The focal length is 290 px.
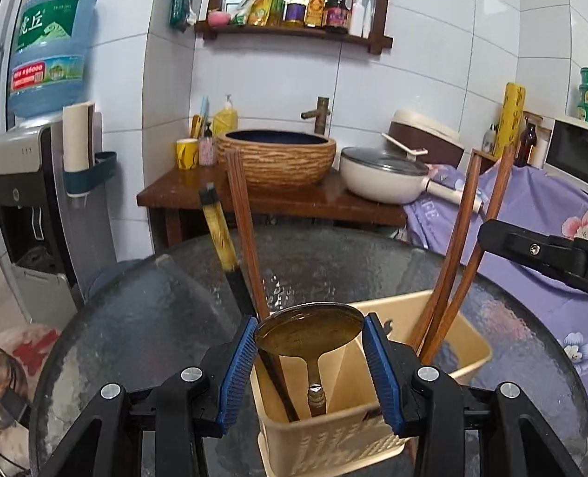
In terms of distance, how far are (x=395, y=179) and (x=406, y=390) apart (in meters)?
0.741

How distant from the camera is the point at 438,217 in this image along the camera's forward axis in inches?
30.01

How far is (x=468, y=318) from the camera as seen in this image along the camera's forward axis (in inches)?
15.32

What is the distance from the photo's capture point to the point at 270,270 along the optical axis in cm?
47.5

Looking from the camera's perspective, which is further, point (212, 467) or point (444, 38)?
point (444, 38)

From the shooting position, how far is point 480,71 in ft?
3.066

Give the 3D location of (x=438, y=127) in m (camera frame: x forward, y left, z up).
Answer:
(0.894, -0.521, 0.415)

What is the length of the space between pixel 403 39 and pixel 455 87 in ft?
1.036

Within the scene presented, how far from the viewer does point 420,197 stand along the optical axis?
804 mm

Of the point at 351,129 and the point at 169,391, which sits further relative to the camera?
the point at 351,129

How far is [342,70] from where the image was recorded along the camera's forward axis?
0.987 metres

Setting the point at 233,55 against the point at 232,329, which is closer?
the point at 232,329

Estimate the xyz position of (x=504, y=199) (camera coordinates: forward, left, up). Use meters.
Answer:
(0.808, -0.745, 0.148)

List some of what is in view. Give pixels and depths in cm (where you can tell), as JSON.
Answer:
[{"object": "brass-coloured metal spoon", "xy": [310, 332]}, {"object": "beige plastic utensil basket", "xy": [340, 447], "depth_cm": 14.0}, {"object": "round dark glass table", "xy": [140, 320]}, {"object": "black-and-yellow patterned chopstick", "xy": [224, 250], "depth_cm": 13.2}]

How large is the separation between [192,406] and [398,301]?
0.153 meters

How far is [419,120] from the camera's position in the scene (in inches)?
34.72

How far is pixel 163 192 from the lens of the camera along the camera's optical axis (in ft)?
2.527

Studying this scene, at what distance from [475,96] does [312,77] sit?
75.6 centimetres
